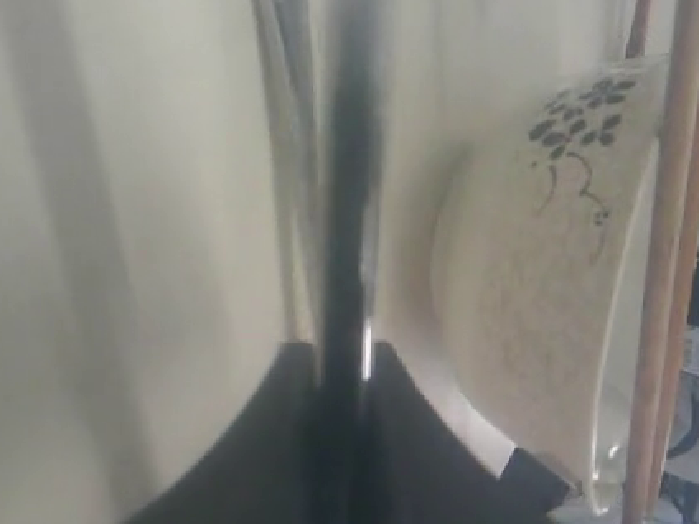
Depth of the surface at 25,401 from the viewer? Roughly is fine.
Approximately 109 mm.
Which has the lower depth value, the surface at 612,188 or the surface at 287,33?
It's the surface at 287,33.
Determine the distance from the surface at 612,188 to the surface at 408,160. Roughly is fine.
Somewhere around 48 mm.
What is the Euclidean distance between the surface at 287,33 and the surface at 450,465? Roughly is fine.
Roughly 85 mm.
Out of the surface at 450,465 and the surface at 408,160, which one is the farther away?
The surface at 408,160 is further away.
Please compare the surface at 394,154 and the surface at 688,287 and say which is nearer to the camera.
That's the surface at 394,154.
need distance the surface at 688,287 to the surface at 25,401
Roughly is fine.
That's roughly 167 mm.
